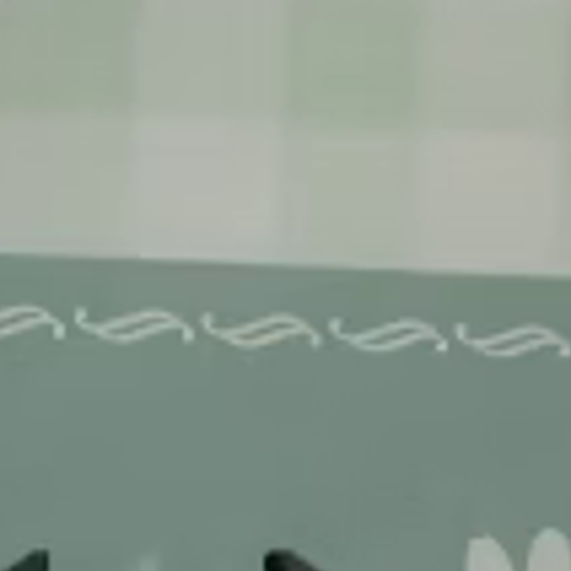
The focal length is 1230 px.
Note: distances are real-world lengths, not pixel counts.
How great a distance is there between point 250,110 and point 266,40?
21 mm

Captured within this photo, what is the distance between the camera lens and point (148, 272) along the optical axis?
0.350m

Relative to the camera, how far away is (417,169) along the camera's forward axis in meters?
0.363

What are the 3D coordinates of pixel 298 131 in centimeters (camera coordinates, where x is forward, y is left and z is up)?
(35.9, -0.4, 4.4)

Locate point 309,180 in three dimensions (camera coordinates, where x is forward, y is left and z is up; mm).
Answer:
(358, -7, 30)

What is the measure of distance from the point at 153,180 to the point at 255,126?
0.033 m

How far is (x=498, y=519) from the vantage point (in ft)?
1.172

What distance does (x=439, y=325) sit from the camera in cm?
36.0

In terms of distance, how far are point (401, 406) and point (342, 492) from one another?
3.0 cm

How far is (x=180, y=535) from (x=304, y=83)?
0.440ft

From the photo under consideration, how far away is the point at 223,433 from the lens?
349 millimetres

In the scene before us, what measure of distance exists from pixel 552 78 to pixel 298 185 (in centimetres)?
8.0

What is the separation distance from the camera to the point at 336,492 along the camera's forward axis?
352 mm

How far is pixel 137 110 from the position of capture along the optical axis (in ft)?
1.159

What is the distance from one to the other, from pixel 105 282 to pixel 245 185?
0.049 meters

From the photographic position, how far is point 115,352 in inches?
13.66

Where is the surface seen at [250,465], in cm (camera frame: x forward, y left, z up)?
(35.0, 1.0, -5.1)

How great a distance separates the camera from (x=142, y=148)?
1.157 ft
